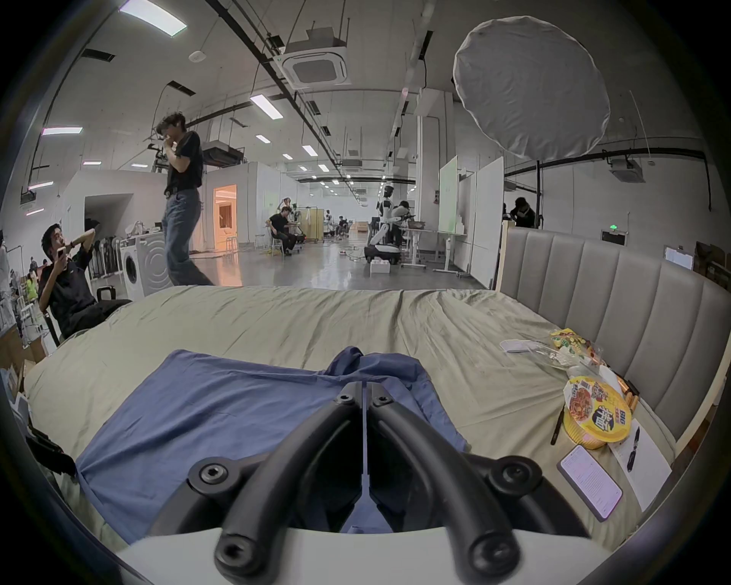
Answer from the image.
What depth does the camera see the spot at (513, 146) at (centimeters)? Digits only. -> 80.7
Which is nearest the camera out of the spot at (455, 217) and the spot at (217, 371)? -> spot at (217, 371)
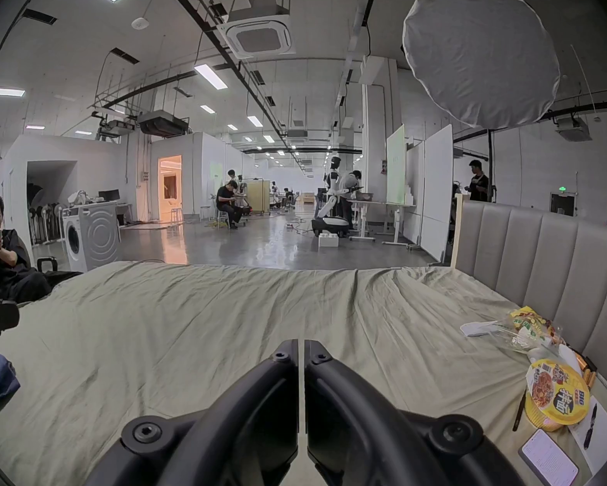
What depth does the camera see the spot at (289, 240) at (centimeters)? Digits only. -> 407.7
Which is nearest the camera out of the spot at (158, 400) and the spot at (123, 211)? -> spot at (158, 400)
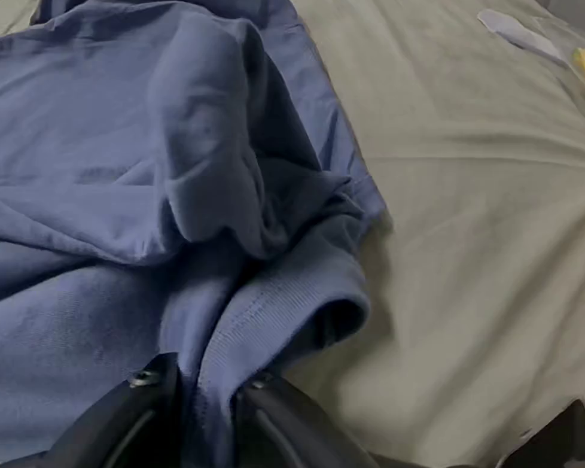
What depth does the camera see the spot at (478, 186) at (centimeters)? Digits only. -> 18.5
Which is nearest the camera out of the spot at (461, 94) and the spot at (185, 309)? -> spot at (185, 309)
